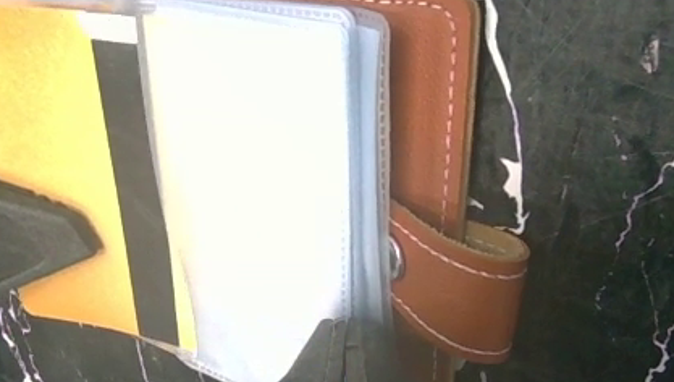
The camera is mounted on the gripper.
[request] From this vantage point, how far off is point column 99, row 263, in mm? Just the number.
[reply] 180
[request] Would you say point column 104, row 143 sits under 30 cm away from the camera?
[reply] Yes
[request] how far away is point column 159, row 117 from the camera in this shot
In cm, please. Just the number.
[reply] 15.4
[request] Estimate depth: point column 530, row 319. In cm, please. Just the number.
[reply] 13.0
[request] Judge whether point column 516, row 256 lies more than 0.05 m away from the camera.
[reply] Yes
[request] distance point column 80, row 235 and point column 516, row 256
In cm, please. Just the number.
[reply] 10.7
